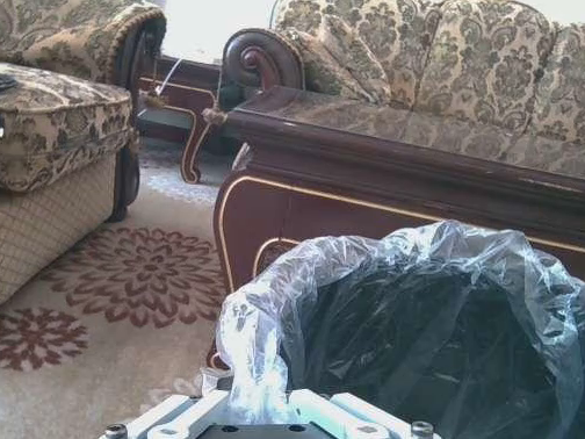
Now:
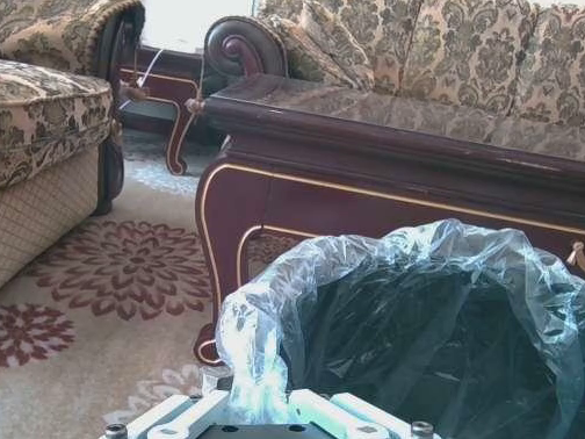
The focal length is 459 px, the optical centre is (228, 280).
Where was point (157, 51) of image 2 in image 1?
[176, 61]
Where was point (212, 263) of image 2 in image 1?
[229, 273]
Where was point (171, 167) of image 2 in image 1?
[185, 176]
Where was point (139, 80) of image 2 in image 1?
[157, 89]
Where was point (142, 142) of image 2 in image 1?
[157, 149]
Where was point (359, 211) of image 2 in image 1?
[377, 227]
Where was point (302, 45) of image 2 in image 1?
[319, 58]
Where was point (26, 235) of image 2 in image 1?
[42, 240]
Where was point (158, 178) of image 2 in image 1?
[172, 186]
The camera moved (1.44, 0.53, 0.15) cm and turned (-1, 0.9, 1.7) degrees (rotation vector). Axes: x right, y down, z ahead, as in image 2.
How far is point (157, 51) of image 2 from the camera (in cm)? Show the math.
In image 1: (176, 61)
Lens distortion: small
With the camera's turn undone = (176, 61) rotated by (1, -0.9, -1.7) degrees = (162, 52)
Parallax in x = 162 - 157 = 5 px, too small to triangulate
Estimated depth ≈ 175.5 cm
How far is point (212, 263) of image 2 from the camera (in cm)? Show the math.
In image 1: (229, 273)
Lens distortion: small
With the camera's turn undone = (229, 273) rotated by (1, -0.9, -1.7) degrees = (221, 265)
Parallax in x = 221 - 212 = 9 px, too small to triangulate
Estimated depth ≈ 81.0 cm
